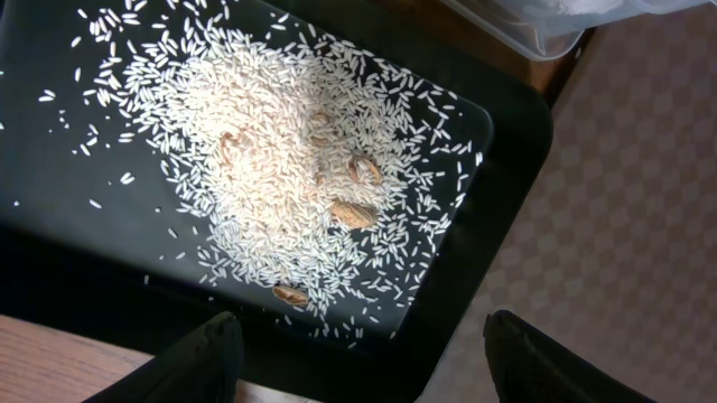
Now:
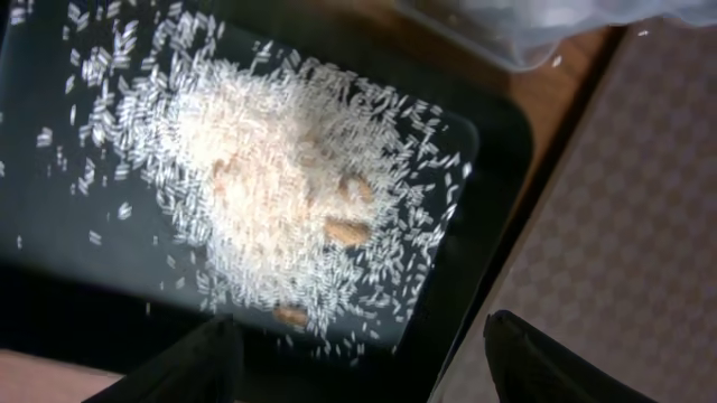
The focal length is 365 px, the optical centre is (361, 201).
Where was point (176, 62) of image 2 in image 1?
[187, 29]
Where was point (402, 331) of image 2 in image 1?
[402, 318]
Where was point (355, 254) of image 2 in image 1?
[360, 238]
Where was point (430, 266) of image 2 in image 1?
[435, 255]
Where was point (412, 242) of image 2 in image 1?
[418, 229]
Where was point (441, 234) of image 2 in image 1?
[448, 223]
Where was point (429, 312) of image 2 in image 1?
[430, 301]
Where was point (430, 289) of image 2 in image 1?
[433, 277]
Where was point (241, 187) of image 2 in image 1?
[248, 163]
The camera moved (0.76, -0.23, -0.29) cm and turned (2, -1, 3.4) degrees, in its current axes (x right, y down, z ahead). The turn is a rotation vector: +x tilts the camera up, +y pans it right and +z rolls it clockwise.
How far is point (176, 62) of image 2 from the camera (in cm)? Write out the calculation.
Same point in image 1: (187, 29)
Lens distortion: small
With the camera's turn undone = (187, 29) rotated by (-2, 1, -3.4) degrees = (188, 56)
Disparity in x = 188 - 176 = 12 px
Pixels from centre = 188 - 361 = -173 px
Depth = (focal length · move right - pixels from centre · move ahead) / disparity = (365 · 0.76 - (-173) · (-0.29)) / 12 = (277.4 - 50.17) / 12 = 227.23 / 12 = 18.9 cm
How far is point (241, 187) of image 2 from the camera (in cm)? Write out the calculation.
Same point in image 1: (248, 163)
Lens distortion: small
With the camera's turn undone = (248, 163) rotated by (-2, 1, -3.4) degrees = (254, 183)
Disparity in x = 254 - 241 = 13 px
Pixels from centre = 254 - 361 = -107 px
Depth = (focal length · move right - pixels from centre · move ahead) / disparity = (365 · 0.76 - (-107) · (-0.29)) / 13 = (277.4 - 31.03) / 13 = 246.37 / 13 = 19.0 cm
